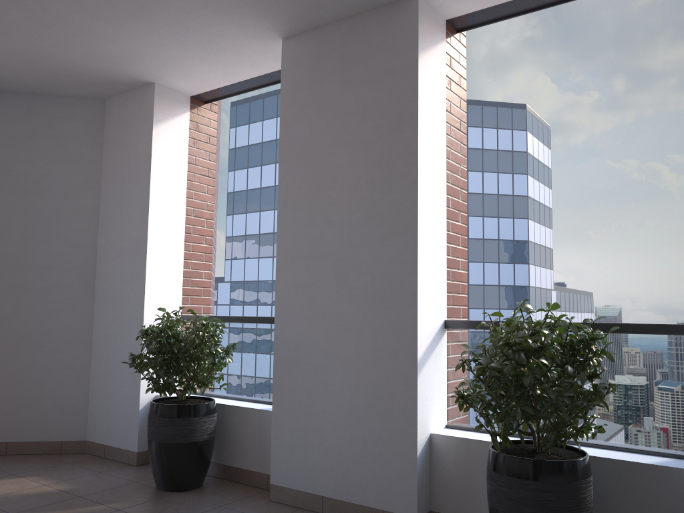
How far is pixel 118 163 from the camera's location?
4.80m

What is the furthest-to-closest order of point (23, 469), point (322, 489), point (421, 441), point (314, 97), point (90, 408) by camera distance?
point (90, 408), point (23, 469), point (314, 97), point (322, 489), point (421, 441)

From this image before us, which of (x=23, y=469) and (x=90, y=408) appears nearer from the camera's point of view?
(x=23, y=469)

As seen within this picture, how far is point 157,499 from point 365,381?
1499 mm

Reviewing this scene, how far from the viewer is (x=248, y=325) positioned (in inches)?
169

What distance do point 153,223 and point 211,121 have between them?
1.10 m

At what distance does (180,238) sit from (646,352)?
3405 millimetres

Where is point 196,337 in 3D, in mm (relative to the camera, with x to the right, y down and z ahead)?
(-920, 514, 3753)

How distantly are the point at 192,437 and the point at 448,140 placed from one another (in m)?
2.42

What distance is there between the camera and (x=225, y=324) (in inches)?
174

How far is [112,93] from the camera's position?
4.86m

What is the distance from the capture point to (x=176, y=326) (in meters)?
3.75

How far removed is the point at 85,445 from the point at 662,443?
161 inches

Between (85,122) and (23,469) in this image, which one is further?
(85,122)

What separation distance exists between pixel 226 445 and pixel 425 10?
303cm

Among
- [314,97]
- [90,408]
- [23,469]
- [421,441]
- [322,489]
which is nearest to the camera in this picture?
[421,441]

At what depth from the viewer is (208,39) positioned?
3.86 metres

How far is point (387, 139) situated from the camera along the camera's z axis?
332 centimetres

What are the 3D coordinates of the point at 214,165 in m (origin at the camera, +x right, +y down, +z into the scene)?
(-1.10, -0.78, 5.08)

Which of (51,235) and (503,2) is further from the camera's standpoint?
(51,235)

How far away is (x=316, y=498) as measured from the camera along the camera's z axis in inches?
133

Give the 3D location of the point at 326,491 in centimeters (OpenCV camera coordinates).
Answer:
(-9, 133, 334)

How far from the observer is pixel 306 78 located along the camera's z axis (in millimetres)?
3707
